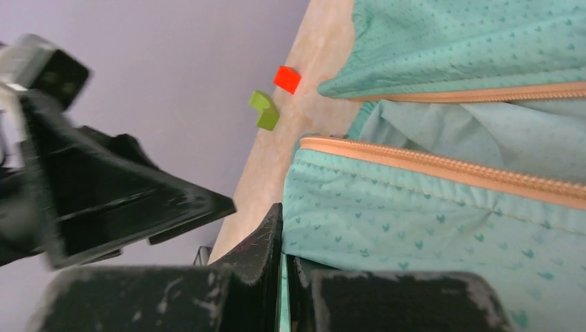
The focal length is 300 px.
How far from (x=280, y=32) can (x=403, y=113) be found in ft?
1.102

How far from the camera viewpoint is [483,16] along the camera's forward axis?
16.5 cm

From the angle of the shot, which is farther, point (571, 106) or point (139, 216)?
point (139, 216)

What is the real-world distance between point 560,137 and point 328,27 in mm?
288

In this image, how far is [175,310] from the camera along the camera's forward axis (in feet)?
0.099

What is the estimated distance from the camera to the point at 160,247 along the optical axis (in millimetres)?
571

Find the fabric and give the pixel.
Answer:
(414,235)

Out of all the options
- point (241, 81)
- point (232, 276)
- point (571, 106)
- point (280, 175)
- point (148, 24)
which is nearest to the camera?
point (232, 276)

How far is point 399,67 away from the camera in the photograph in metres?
0.190

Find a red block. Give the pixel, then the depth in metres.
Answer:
(286, 79), 0.391 metres

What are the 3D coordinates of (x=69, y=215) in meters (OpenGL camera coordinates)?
(-0.122, -0.026, -0.161)

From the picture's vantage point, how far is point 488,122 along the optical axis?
0.152 m

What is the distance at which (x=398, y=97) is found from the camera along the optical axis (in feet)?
0.694

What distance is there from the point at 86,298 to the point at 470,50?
176 millimetres

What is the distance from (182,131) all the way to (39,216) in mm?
347

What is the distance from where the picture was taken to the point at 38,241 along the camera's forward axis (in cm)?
19.4

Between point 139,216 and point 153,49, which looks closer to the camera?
point 139,216

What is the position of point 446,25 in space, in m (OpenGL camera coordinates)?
(0.094, 0.087, -0.181)

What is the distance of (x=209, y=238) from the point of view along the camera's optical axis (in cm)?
59.4
